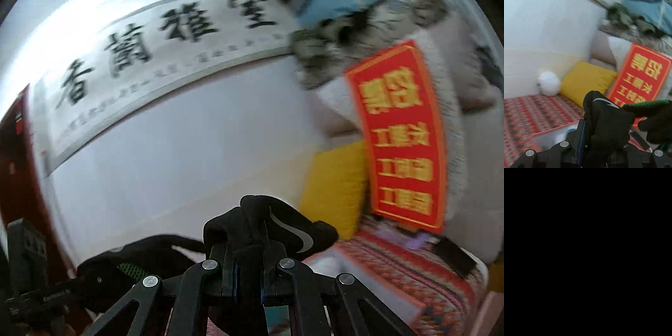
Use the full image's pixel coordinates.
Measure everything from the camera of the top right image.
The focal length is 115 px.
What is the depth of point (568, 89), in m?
0.840
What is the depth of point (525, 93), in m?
0.697
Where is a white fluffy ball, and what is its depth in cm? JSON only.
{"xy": [549, 85], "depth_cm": 73.9}
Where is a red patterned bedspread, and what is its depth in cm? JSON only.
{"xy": [511, 118], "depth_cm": 44.7}
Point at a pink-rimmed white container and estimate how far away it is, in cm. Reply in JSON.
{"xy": [553, 131], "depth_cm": 37.5}
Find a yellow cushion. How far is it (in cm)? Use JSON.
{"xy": [586, 83], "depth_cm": 83.2}
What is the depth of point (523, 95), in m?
0.692
